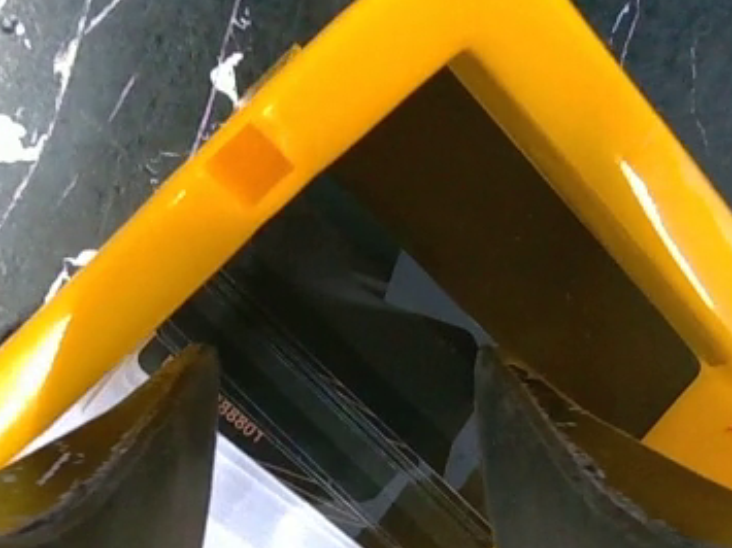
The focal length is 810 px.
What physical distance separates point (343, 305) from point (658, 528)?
97 millimetres

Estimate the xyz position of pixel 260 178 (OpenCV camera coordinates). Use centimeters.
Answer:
(-1.3, -1.2, 10.2)

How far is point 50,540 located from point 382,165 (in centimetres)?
10.0

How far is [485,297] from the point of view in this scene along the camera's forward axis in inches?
6.34

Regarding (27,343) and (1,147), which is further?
(1,147)

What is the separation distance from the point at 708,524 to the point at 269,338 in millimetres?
102

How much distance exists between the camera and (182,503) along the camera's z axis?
112 millimetres

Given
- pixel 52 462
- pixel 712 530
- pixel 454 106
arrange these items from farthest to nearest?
pixel 454 106, pixel 52 462, pixel 712 530

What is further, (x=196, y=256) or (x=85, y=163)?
(x=85, y=163)

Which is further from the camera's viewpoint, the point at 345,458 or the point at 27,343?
the point at 345,458

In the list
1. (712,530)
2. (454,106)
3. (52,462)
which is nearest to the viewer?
(712,530)

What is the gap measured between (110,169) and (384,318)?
0.204 feet

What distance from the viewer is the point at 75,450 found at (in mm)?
95

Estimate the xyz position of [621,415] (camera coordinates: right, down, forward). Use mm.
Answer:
(52, 28, 163)

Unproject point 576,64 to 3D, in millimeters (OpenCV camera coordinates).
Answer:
(26, -26, 98)

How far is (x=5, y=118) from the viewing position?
0.156 meters

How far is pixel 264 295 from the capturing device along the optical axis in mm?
156

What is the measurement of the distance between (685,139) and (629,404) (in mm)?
55

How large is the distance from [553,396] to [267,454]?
0.222ft

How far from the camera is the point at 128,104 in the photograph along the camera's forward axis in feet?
0.513

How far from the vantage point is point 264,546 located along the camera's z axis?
0.163 m

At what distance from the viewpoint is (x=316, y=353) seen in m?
0.160

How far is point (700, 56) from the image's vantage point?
0.523 feet
